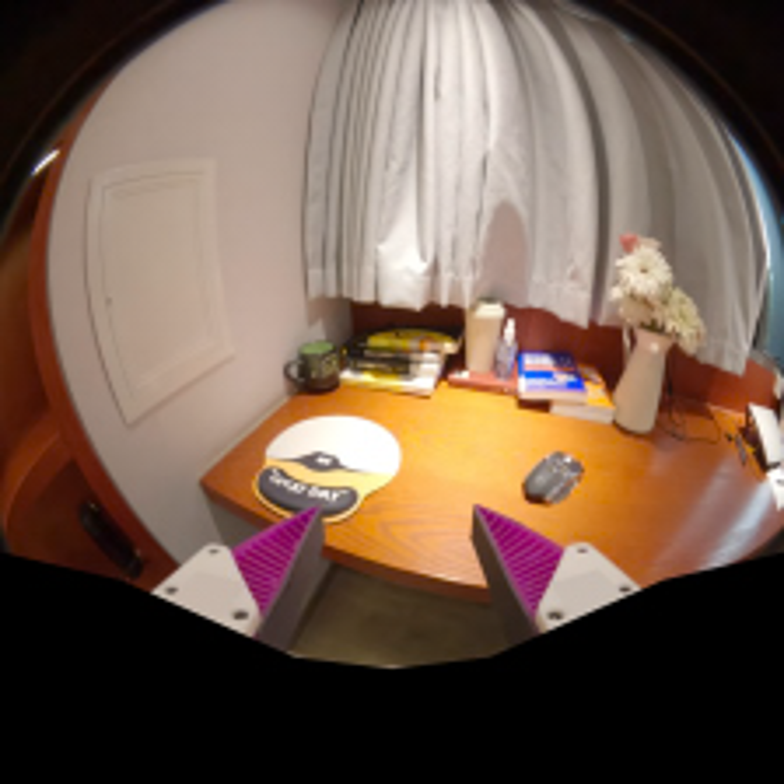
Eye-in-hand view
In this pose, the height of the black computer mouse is 3.9 cm.
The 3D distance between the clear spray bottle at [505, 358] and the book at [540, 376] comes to 8.9 cm.
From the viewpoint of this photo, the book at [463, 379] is 67.2 cm away.
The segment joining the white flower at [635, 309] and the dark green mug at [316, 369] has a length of 65.5 cm.
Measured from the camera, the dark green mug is 64.1 cm away.
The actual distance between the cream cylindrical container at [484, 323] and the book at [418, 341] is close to 15.7 cm.
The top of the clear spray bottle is 14.1 cm above the work surface.
